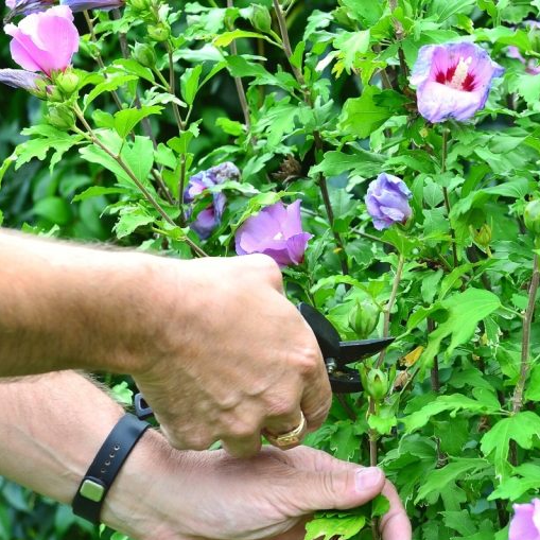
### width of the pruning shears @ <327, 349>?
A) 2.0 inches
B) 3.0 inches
A

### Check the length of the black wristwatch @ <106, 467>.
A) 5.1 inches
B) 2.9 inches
B

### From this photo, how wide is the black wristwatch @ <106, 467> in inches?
0.7 inches.

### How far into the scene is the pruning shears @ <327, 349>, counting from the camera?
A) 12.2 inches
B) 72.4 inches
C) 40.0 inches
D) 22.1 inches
C

